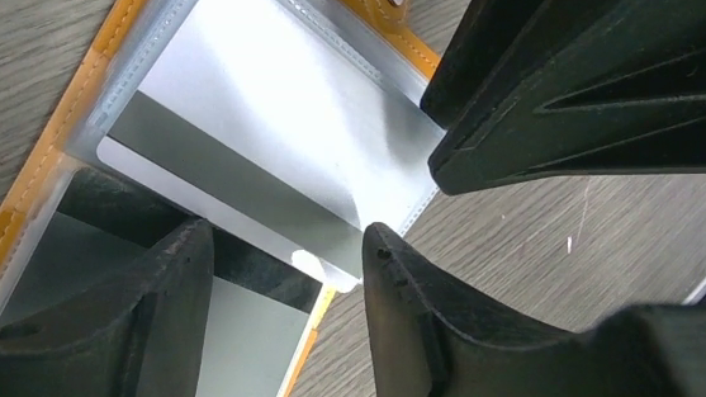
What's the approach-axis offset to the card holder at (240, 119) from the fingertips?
~19 millimeters

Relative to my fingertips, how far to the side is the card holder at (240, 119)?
12 millimeters to the left

